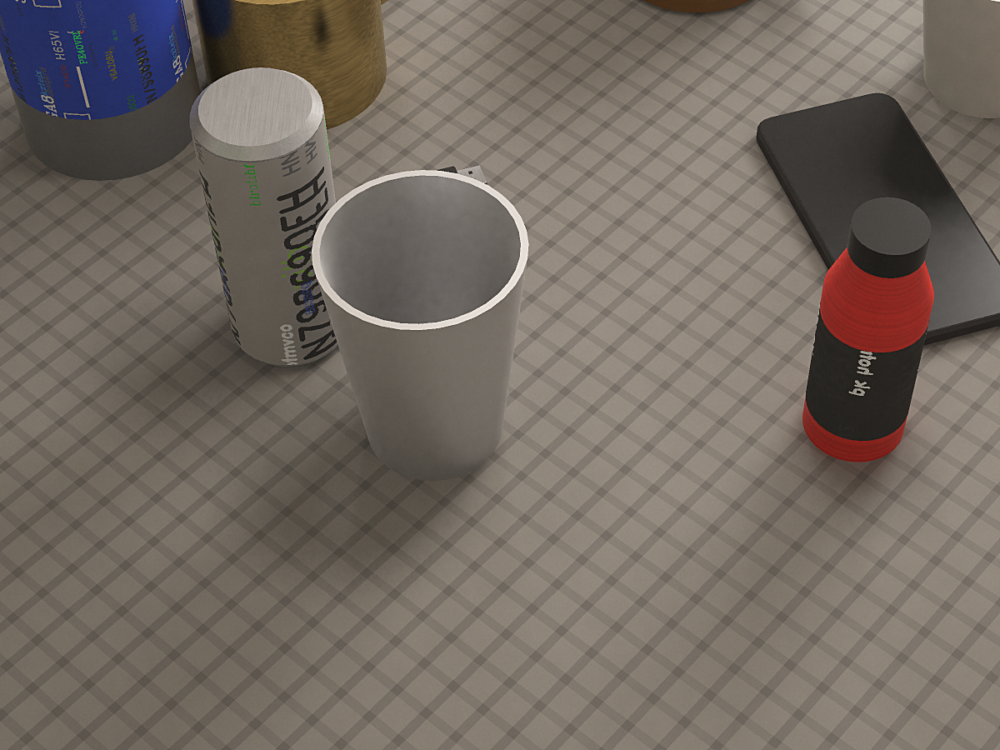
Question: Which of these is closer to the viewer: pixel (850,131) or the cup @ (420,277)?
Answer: Looks like the cup @ (420,277).

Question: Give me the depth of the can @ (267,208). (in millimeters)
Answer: I'd estimate 769 millimetres.

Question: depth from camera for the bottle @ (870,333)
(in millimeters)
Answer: 747 millimetres, roughly.

